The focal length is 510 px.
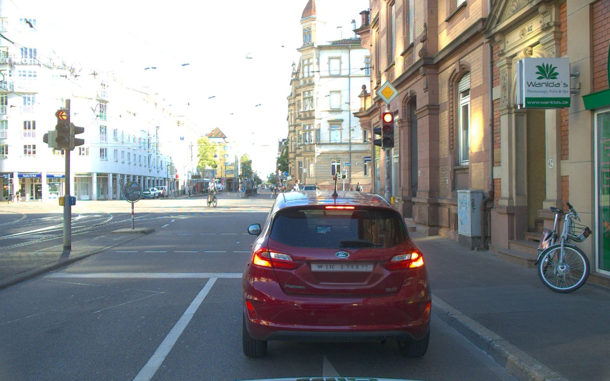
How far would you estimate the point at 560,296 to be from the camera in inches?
261

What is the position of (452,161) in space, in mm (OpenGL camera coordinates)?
(3796, 659, -13691)

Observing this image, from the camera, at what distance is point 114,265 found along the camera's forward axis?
9820 mm

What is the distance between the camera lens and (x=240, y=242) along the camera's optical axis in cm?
1433

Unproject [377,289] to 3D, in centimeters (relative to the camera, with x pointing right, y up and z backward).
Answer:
(55, -79, -415)

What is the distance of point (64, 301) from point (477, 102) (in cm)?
939

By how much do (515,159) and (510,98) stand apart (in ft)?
3.84

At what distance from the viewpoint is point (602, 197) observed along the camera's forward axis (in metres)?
7.40

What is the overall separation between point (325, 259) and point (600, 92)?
17.1ft

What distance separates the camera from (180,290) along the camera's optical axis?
7.57m

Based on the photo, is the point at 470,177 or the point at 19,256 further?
the point at 470,177

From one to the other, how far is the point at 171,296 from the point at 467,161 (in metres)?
8.88

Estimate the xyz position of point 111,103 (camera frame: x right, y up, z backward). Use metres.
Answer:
(-26.66, 10.72, -69.06)

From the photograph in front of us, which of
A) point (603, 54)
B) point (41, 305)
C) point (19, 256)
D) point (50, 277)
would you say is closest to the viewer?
point (41, 305)

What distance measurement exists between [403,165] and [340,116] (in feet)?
150

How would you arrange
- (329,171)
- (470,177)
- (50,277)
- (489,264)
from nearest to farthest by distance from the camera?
(50,277)
(489,264)
(470,177)
(329,171)

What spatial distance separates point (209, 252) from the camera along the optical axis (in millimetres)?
11908

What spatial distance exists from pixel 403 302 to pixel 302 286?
0.82m

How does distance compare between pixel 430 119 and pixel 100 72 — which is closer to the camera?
pixel 430 119

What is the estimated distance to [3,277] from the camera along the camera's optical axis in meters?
8.09

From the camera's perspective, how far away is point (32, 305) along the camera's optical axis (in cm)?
653

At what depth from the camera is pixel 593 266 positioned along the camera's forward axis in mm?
6745
